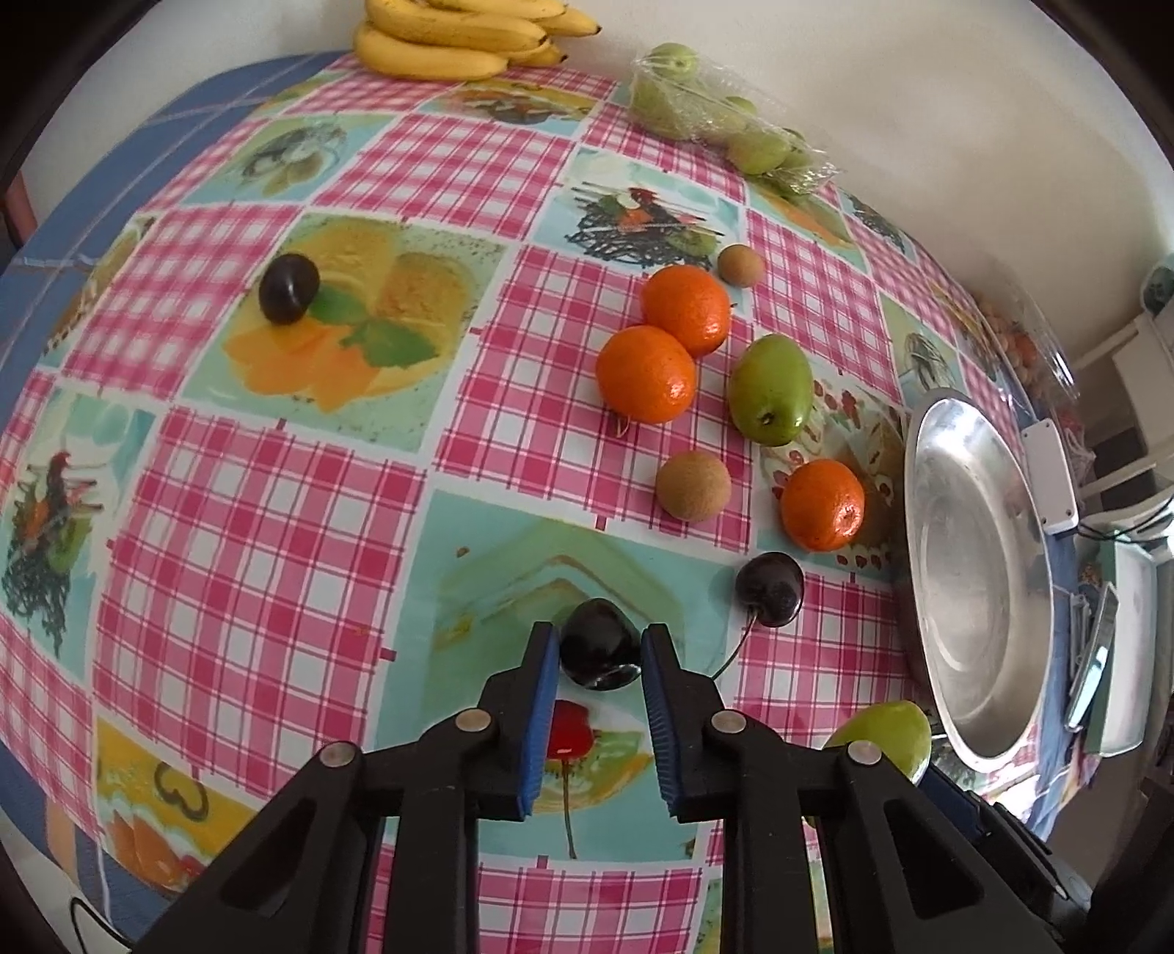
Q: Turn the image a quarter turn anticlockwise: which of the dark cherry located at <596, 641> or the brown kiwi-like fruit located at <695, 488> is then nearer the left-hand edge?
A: the brown kiwi-like fruit
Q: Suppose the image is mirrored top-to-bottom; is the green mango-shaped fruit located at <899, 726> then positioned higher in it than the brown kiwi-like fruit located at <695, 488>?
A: yes
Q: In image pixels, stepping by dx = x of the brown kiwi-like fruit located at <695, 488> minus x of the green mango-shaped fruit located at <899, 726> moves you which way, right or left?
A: left
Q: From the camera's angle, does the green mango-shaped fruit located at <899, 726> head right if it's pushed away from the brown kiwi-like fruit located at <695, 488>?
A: yes
